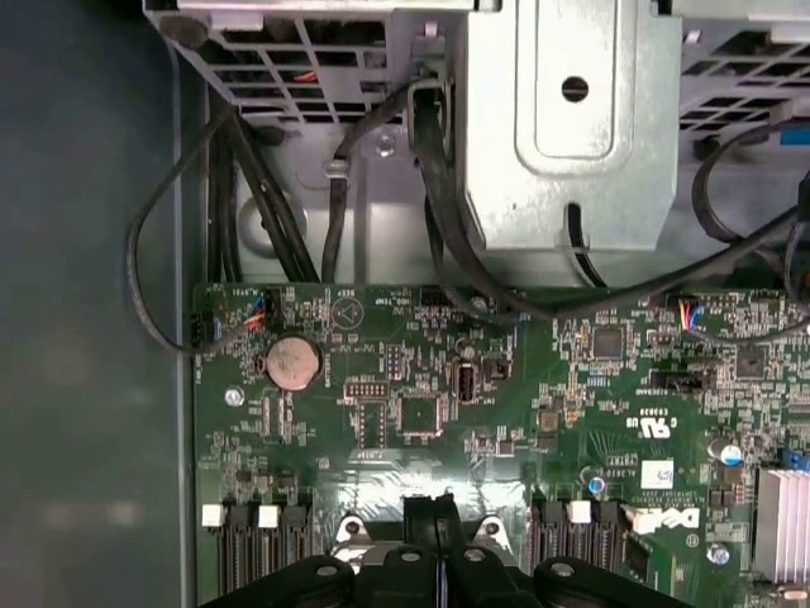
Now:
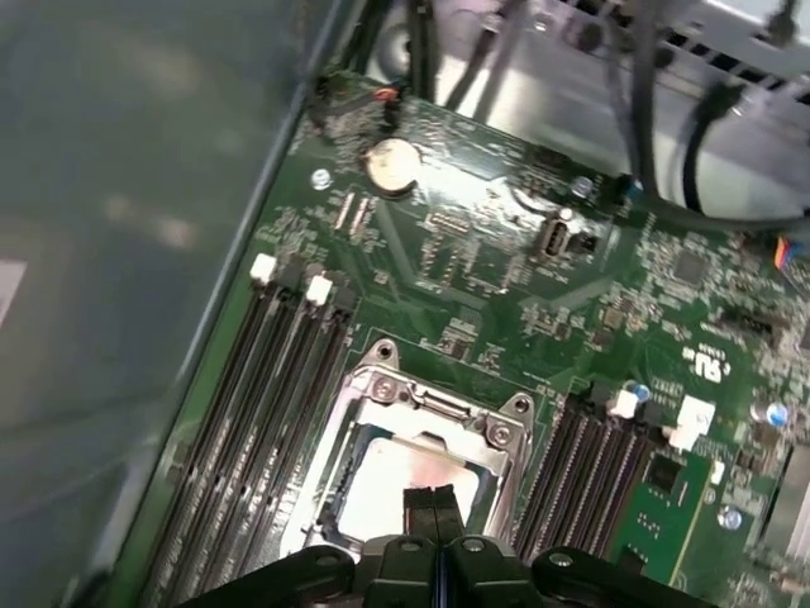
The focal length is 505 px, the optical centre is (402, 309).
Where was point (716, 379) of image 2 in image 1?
[666, 435]
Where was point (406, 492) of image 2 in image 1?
out of view
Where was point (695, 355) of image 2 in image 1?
[639, 421]
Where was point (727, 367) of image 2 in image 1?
[673, 421]
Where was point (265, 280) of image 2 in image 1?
[217, 524]
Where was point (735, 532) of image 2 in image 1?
[727, 564]
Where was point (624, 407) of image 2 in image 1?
[580, 515]
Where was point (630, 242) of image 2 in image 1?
[543, 341]
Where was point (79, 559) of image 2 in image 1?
out of view
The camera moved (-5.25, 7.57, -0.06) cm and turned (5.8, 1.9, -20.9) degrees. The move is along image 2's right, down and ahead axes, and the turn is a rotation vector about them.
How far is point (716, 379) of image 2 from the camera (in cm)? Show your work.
Same point in image 1: (666, 435)
Lens distortion: small
Without the rotation = (666, 435) rotated by (-5.8, -1.9, 20.9) degrees = (583, 574)
Disparity in y = 574 - 379 = 195 px
Pixels from centre = 574 - 309 = 265 px
Depth = (focal length × move down - pixels from centre × move ahead) / disparity = (505 × 7.57 - 265 × (-0.06)) / 195 = (3822.85 - (-15.9)) / 195 = 3838.75 / 195 = 19.7 cm
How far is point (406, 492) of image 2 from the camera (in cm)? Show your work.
Same point in image 1: out of view, so can't triangulate
Estimated depth ≈ 14.8 cm
